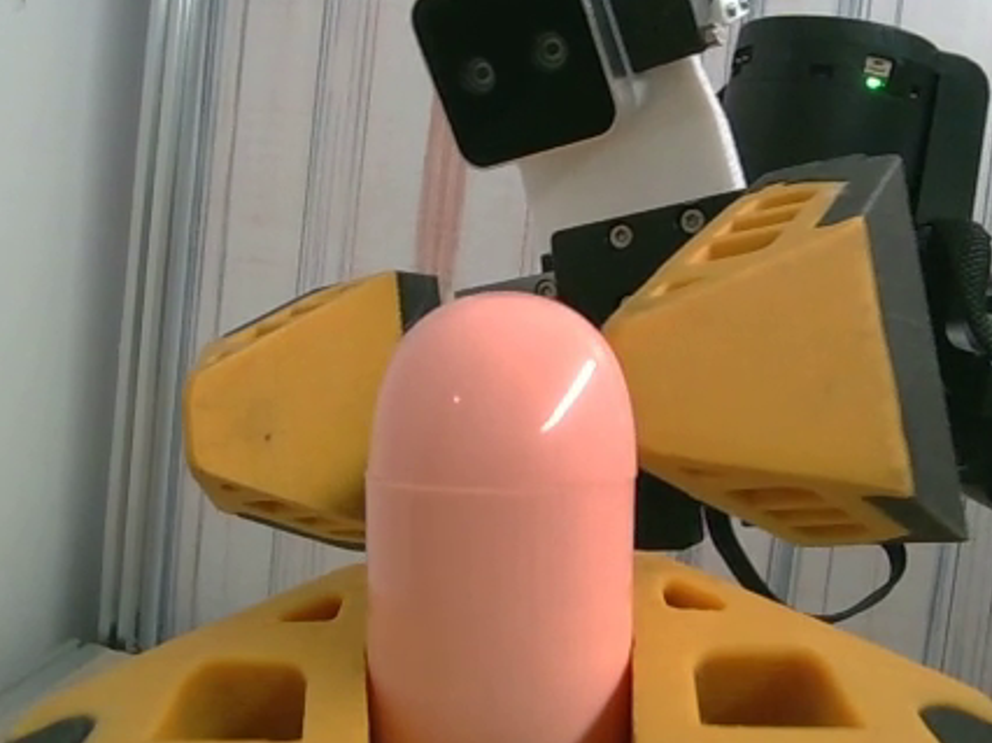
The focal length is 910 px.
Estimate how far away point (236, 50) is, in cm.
79.0
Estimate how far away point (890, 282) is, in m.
0.12
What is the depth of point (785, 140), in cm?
24.5
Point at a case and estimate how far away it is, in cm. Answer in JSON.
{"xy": [499, 583], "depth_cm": 6.2}
